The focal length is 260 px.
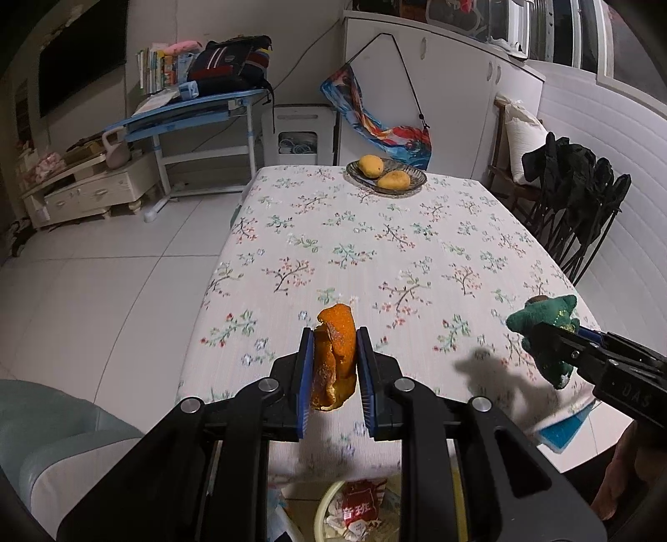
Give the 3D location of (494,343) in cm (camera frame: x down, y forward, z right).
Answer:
(6.9, 20.3, 15.4)

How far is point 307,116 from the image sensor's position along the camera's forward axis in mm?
1064

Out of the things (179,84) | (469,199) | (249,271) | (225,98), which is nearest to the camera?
(249,271)

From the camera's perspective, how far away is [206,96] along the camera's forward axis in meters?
0.755

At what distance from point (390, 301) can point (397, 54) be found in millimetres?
1219

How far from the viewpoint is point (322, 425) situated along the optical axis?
0.151 meters

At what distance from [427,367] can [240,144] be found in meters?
1.428

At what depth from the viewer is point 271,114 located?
3.373 ft

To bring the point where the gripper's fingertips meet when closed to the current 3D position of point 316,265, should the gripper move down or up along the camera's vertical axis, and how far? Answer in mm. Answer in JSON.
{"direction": "up", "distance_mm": 40}

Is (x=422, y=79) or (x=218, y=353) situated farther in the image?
(x=422, y=79)

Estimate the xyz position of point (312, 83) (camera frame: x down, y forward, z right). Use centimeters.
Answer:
(-100.8, 111.6, -10.7)

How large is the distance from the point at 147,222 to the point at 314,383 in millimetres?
1438

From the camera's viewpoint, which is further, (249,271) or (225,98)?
(225,98)

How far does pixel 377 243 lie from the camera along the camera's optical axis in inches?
12.26

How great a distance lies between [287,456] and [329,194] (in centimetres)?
36.3

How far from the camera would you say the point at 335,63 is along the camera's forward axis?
1.040 m

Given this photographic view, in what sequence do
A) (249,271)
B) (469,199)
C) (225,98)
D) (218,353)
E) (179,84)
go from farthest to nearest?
1. (179,84)
2. (225,98)
3. (469,199)
4. (249,271)
5. (218,353)

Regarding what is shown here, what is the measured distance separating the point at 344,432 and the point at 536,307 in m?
0.156

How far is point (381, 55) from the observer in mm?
856

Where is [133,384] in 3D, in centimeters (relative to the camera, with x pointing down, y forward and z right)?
(32.7, 51.8, -57.0)

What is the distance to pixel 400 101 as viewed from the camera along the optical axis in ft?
3.329

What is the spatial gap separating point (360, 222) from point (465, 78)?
4.080 ft

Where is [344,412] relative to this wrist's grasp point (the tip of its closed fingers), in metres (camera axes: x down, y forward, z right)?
(0.063, 0.028, 0.008)

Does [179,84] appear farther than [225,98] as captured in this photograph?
Yes

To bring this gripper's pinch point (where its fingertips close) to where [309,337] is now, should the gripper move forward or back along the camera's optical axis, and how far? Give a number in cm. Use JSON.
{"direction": "back", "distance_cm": 2.2}

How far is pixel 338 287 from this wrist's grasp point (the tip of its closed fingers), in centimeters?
12.5

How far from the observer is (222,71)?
0.708m
